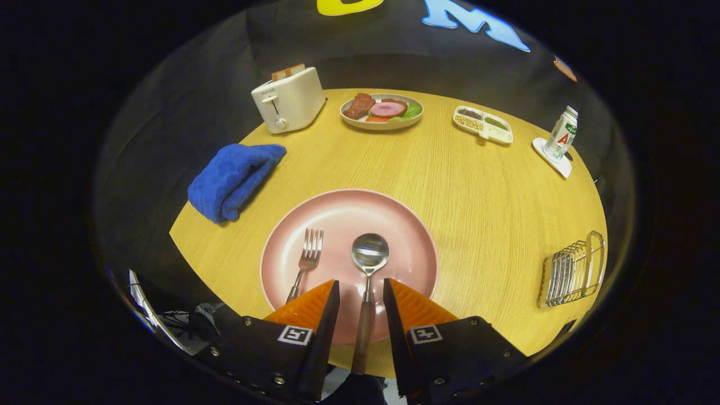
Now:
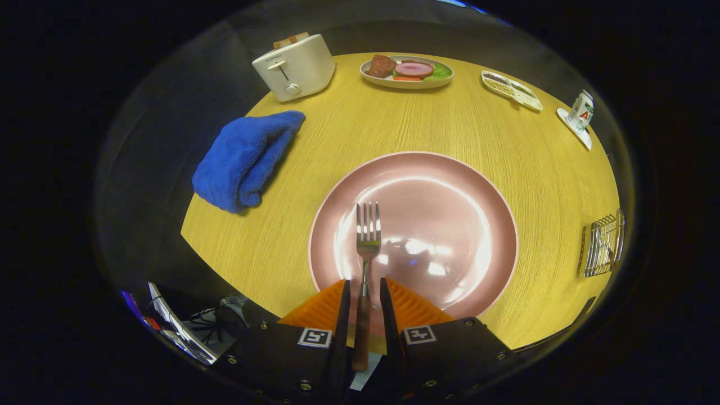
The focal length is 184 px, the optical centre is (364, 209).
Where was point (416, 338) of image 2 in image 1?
on the gripper
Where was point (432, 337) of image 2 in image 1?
on the gripper
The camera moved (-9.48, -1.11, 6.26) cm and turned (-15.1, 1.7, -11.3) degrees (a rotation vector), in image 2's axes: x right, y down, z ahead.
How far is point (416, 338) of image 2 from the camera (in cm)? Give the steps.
In image 1: it moves with the camera, so can't triangulate
Depth ≈ 5.7 cm
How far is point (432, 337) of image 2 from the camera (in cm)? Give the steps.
In image 1: it moves with the camera, so can't triangulate
Depth ≈ 5.6 cm
